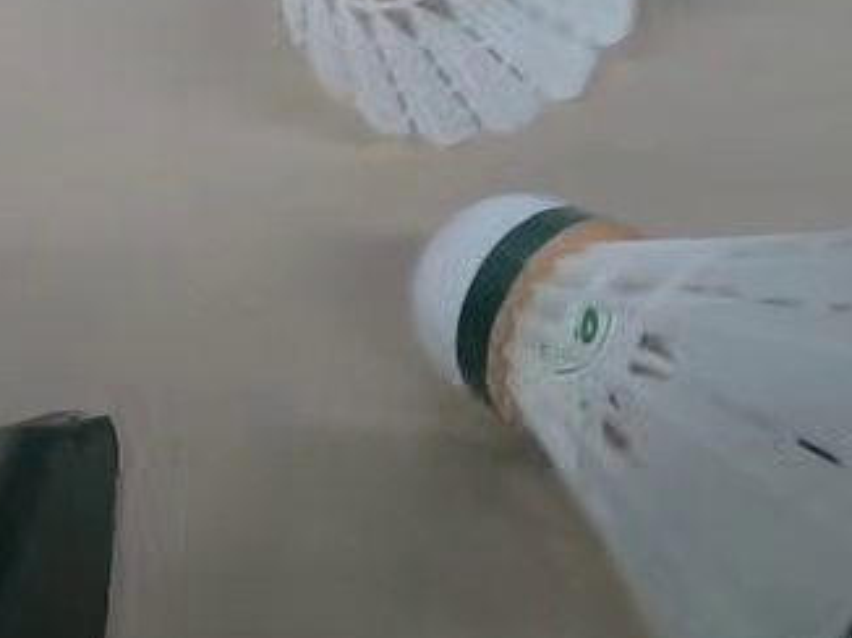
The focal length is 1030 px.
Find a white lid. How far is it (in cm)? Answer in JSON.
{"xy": [445, 270], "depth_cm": 11.2}
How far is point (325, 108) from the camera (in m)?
0.164
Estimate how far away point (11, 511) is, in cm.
7.1
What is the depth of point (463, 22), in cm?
16.4
